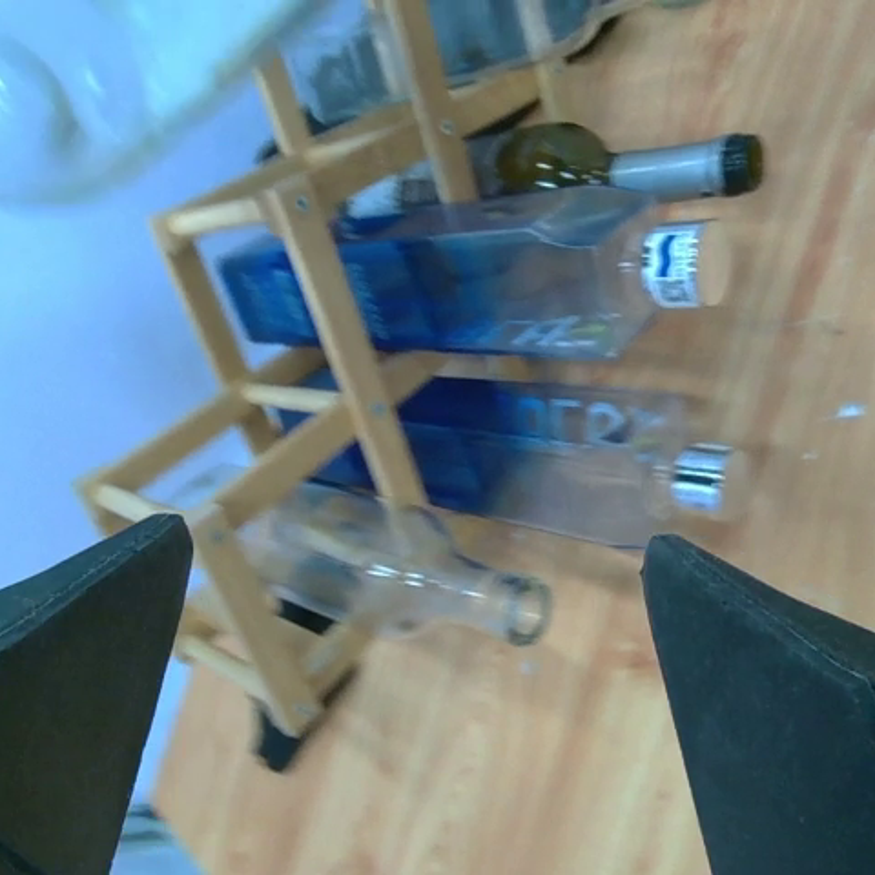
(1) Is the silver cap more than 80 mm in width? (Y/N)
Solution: N
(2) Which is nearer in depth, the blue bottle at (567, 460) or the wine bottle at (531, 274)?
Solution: wine bottle
